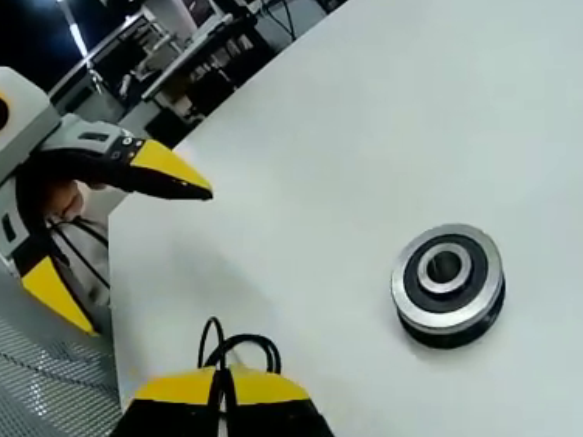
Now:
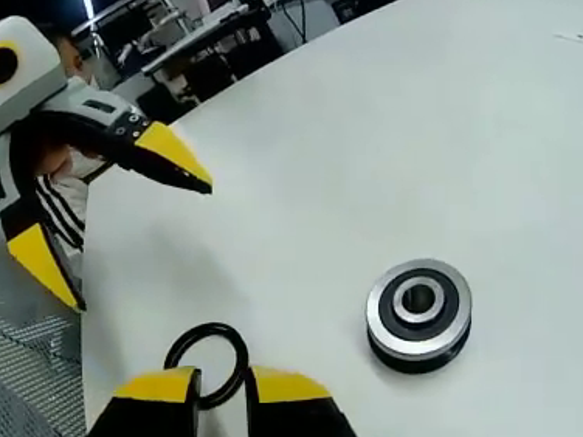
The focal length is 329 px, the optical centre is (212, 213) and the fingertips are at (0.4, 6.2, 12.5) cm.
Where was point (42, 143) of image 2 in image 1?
[48, 182]
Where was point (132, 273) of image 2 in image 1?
[154, 292]
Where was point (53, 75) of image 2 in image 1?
[45, 115]
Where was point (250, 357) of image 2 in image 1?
[281, 357]
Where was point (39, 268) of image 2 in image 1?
[53, 299]
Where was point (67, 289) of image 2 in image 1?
[81, 314]
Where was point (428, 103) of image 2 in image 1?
[422, 70]
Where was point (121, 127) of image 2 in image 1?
[116, 152]
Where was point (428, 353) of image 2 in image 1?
[461, 323]
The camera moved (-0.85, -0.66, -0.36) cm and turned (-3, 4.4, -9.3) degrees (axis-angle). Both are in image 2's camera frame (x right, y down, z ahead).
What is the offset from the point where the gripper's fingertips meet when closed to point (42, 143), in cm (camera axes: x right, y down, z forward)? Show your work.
Same point in image 1: (48, 182)
Lens distortion: too large to triangulate
Depth by eye ~ 21.2 cm
Right of the camera ~ -12.3 cm
Down from the camera ~ -5.1 cm
From the fingertips = (right, down, depth) - fingertips = (-12.3, -5.1, 21.2) - (0.4, 6.2, 12.5) = (-12.7, -11.3, 8.7) cm
Would the fingertips close on that exact spot? no
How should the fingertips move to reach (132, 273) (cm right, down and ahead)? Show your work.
Same point in image 1: (154, 292)
Lens distortion: too large to triangulate
Depth by eye ~ 24.7 cm
Right of the camera ~ -6.2 cm
Down from the camera ~ 4.7 cm
From the fingertips = (right, down, depth) - fingertips = (-6.2, 4.7, 24.7) - (0.4, 6.2, 12.5) = (-6.6, -1.5, 12.2) cm
Would the fingertips close on that exact spot? no
